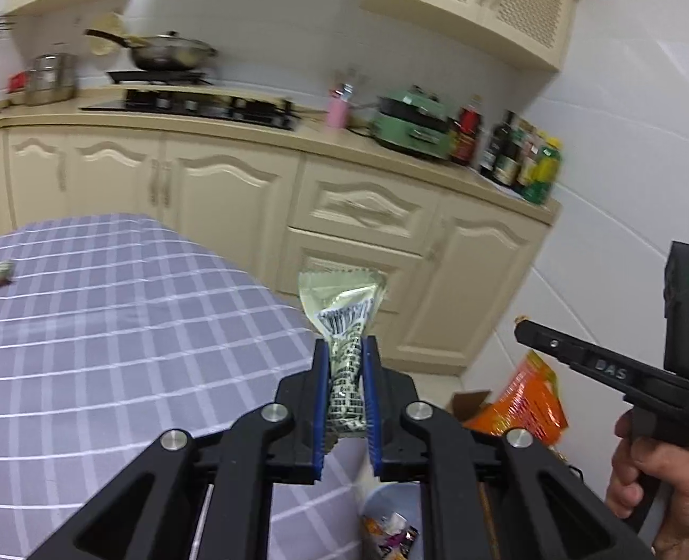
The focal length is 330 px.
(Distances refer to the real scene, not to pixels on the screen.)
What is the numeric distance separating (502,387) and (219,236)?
1085mm

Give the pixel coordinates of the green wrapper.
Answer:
(344, 331)

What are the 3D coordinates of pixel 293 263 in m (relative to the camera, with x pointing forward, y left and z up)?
(0.979, 0.153, 0.049)

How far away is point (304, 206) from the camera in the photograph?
88.0 cm

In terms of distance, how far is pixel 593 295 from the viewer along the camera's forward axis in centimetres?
71.8

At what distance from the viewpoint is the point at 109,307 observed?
261mm

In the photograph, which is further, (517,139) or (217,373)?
(517,139)

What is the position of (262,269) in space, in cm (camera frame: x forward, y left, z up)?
(98.6, 25.2, 3.2)

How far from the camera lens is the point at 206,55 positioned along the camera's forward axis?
0.903 m

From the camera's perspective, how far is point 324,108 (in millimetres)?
1226

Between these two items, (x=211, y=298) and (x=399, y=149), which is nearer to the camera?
(x=211, y=298)

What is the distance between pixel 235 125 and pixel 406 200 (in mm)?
512

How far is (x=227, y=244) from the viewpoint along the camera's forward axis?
0.933 m

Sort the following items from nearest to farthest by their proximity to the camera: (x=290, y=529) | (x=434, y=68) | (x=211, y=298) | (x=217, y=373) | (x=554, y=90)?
(x=290, y=529) < (x=217, y=373) < (x=211, y=298) < (x=554, y=90) < (x=434, y=68)

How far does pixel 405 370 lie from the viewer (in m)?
1.278

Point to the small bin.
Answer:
(396,532)

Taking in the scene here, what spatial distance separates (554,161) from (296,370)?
1.049m

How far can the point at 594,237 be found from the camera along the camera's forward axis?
2.408ft

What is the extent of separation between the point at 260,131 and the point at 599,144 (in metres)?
0.988
